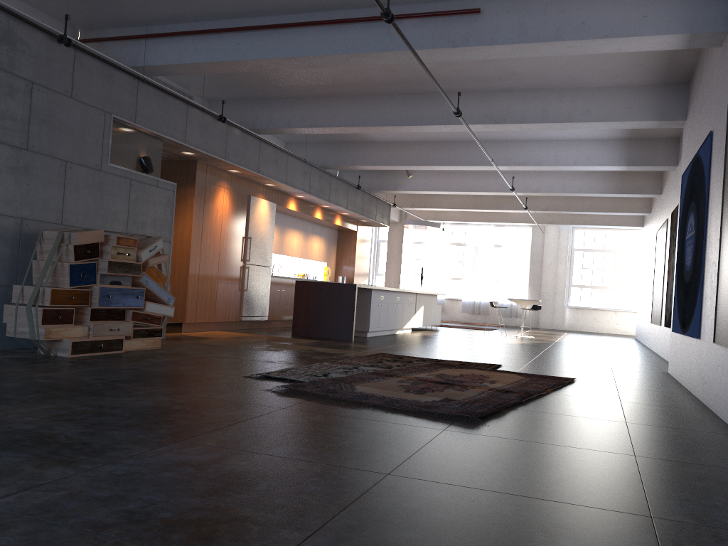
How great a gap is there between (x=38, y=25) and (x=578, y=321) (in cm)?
1981

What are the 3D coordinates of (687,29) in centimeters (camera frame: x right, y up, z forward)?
(280, 243, 596)

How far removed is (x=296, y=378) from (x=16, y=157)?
3.67 metres

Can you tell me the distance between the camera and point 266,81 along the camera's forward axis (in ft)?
31.8

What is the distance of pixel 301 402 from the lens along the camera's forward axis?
14.7 feet

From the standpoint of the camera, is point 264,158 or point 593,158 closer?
point 264,158

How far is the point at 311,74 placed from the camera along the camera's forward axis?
924cm

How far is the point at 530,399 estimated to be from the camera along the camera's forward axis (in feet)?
17.7

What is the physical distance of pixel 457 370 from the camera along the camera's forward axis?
7.00 m

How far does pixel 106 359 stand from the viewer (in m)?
6.09

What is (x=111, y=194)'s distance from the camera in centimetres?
755

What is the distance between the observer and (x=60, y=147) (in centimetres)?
679

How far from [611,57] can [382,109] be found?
357 cm

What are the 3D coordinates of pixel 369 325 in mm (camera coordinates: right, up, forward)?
(-398, -715, 11690)

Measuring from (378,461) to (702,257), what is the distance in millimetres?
4857

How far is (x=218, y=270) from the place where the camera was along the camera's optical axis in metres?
10.6

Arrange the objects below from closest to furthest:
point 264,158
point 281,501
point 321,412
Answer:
point 281,501 < point 321,412 < point 264,158

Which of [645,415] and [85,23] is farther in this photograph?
[85,23]

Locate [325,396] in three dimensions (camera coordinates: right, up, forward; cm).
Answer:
(-49, -82, 471)

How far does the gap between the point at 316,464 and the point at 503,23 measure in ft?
17.3

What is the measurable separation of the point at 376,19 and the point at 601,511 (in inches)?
230

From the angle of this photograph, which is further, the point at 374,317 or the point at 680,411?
the point at 374,317

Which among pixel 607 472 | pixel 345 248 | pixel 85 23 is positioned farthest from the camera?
pixel 345 248
